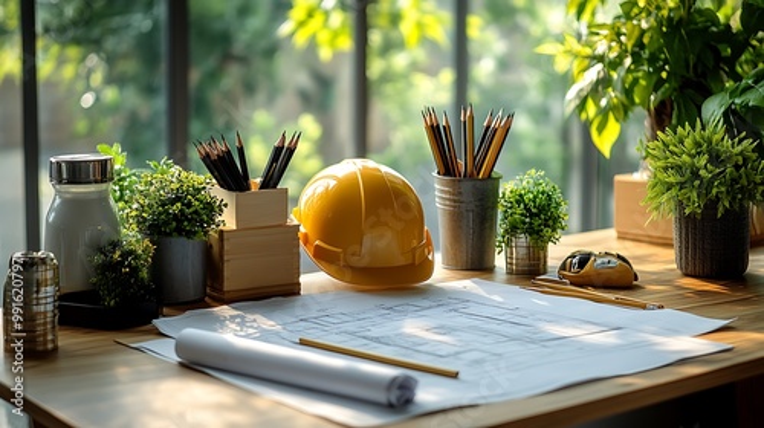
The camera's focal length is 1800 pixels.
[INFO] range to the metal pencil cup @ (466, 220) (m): 2.555
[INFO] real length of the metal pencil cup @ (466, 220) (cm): 12.8
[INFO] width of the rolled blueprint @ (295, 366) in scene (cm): 3.8
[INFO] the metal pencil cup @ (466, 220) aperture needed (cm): 8.0
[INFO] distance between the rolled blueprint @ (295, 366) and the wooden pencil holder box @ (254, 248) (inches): 16.2
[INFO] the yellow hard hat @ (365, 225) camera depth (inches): 95.0
